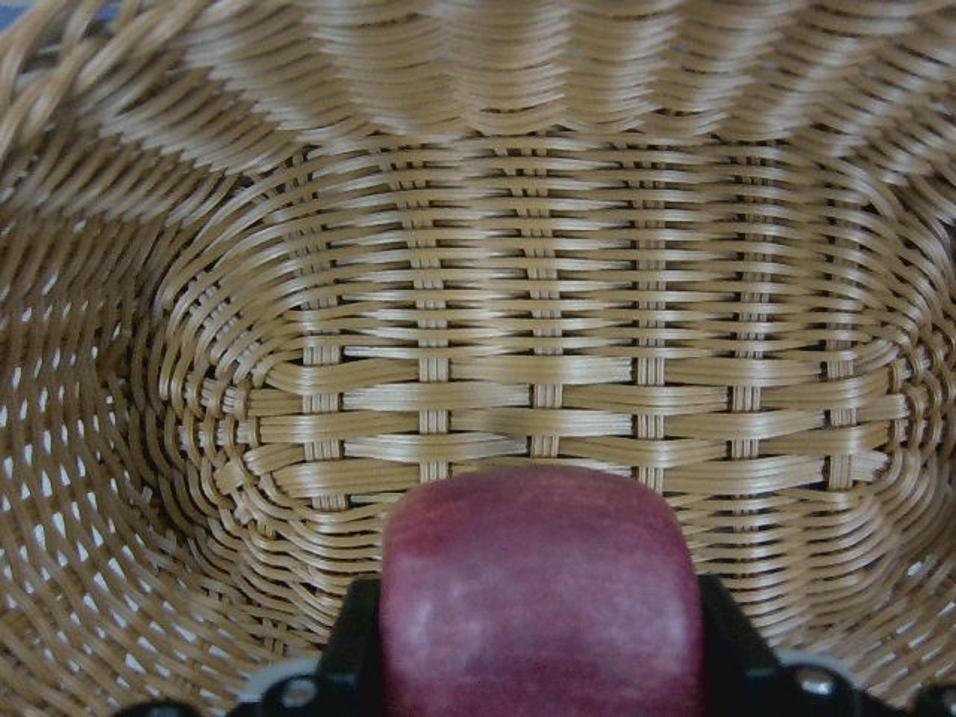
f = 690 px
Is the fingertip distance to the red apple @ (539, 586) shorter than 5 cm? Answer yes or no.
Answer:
yes
